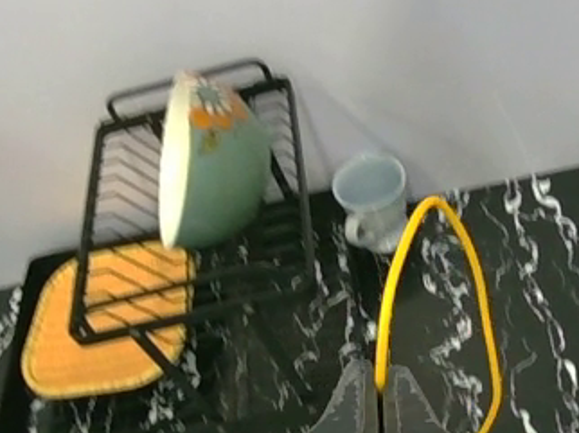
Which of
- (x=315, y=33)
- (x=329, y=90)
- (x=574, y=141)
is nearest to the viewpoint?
(x=315, y=33)

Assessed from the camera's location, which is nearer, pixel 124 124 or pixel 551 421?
pixel 551 421

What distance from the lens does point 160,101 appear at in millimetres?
766

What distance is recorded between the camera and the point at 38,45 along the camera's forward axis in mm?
737

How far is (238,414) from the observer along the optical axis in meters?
0.78

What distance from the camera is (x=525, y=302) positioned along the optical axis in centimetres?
75.8

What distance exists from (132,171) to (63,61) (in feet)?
0.51

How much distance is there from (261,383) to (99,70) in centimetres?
37.1

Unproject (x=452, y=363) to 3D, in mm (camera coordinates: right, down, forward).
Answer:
(176, 159, 738)

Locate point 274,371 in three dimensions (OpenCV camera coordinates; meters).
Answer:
(-0.017, 0.177, 0.803)

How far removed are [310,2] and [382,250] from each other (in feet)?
1.01

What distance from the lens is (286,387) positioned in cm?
78.3

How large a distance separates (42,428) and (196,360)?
194 millimetres

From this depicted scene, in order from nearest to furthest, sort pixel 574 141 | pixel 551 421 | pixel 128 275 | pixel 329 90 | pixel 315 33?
pixel 551 421 → pixel 315 33 → pixel 329 90 → pixel 574 141 → pixel 128 275

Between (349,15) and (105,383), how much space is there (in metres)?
0.47

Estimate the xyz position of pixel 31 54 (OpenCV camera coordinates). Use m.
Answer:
(-0.249, -0.156, 0.746)

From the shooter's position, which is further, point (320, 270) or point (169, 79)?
point (320, 270)

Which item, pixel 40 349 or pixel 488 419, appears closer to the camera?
pixel 488 419

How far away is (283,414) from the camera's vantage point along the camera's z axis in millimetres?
700

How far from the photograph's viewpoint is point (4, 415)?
801mm

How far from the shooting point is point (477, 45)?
737mm

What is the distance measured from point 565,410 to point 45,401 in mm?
842

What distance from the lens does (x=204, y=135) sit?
57.4cm
